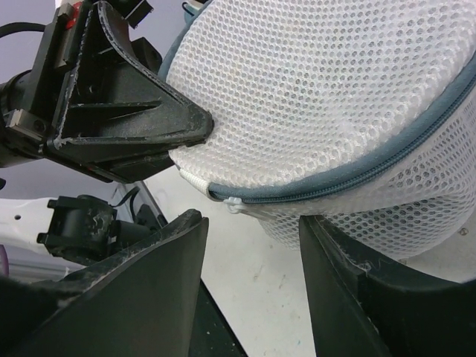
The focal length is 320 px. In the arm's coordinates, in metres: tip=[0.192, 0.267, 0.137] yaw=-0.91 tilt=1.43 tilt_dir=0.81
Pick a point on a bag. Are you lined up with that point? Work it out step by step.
Bag: at (331, 81)
Going straight down, the gripper lands at: (251, 217)
Error right in the picture ≈ 0.049 m
Error up in the picture ≈ 0.052 m
Picture right, in the arm's axes = (cos(yaw), sin(yaw)) = (cos(-0.91), sin(-0.91)) = (0.614, -0.790)
Picture up, in the arm's axes = (-sin(yaw), cos(yaw)) = (0.790, 0.614)
Move = error right × picture right + error up × picture up = 0.049 × (0.614, -0.790) + 0.052 × (0.790, 0.614) = (0.071, -0.007) m
New position = tip + move = (0.192, 0.267) + (0.071, -0.007) = (0.263, 0.260) m
Distance to move = √(0.071² + (-0.007)²) = 0.071 m
Lined up (within 0.02 m)? 0.071 ≥ 0.02, so no
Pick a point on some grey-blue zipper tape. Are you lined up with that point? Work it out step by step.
Grey-blue zipper tape: at (351, 175)
Going straight down, the gripper lands at: (251, 217)
Error right in the picture ≈ 0.053 m
Error up in the picture ≈ 0.002 m
Picture right, in the arm's axes = (cos(yaw), sin(yaw)) = (cos(-0.91), sin(-0.91)) = (0.614, -0.790)
Picture up, in the arm's axes = (-sin(yaw), cos(yaw)) = (0.790, 0.614)
Move = error right × picture right + error up × picture up = 0.053 × (0.614, -0.790) + 0.002 × (0.790, 0.614) = (0.034, -0.041) m
New position = tip + move = (0.192, 0.267) + (0.034, -0.041) = (0.226, 0.226) m
Distance to move = √(0.034² + (-0.041)²) = 0.053 m
Lined up (within 0.02 m)? 0.053 ≥ 0.02, so no
